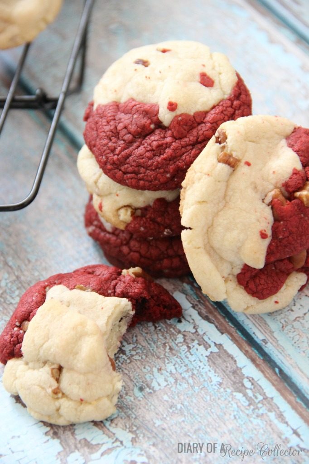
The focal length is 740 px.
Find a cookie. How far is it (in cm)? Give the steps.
Position in the image: (160, 112)
Edges: (99, 165), (226, 57)
Size in pixels = √((226 - 99)² + (165 - 57)²) = 167 px
Physical size ≈ 7.0 cm
Depth = focal length × physical size / size in pixels = 740 × 7.0 / 167 = 31.0 cm
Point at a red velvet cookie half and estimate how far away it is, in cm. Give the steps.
Position in the image: (250, 214)
Edges: (243, 310), (257, 115)
Size in pixels = √((257 - 243)² + (310 - 115)²) = 196 px
Physical size ≈ 7.9 cm
Depth = focal length × physical size / size in pixels = 740 × 7.9 / 196 = 29.8 cm
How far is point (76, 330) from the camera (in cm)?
29.9
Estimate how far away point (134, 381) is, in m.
0.320
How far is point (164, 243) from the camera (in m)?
0.341
